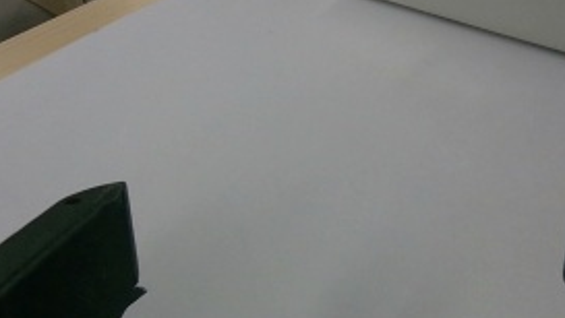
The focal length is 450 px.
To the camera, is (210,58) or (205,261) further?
(210,58)

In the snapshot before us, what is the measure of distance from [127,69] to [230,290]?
20.9 cm

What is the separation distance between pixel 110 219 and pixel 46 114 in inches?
10.55

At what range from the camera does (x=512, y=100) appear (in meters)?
0.291

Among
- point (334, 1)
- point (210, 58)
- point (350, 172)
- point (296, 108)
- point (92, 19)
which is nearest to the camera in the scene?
point (350, 172)

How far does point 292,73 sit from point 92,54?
162mm

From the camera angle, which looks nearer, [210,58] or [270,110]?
[270,110]

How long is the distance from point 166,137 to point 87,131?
54mm

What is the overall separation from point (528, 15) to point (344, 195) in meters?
0.200

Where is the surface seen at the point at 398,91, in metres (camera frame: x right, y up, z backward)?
(0.080, 0.046, -0.306)

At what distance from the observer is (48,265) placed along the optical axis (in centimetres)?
6.8

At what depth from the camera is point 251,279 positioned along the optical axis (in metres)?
0.216

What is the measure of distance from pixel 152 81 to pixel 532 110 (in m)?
0.264

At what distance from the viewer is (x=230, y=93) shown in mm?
318

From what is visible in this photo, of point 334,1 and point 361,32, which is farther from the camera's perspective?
point 334,1

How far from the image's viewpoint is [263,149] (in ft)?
0.909

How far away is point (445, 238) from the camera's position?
0.222 m

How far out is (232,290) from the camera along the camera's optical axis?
21.2 centimetres

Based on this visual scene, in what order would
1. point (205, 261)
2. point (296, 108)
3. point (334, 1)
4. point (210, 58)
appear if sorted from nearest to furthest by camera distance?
1. point (205, 261)
2. point (296, 108)
3. point (210, 58)
4. point (334, 1)

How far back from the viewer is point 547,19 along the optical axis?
1.003 ft

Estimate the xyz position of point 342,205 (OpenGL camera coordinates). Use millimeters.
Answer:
(33, -25, -242)

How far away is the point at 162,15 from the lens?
40.3 centimetres

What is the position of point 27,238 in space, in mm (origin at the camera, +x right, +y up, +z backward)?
(-39, -12, -72)
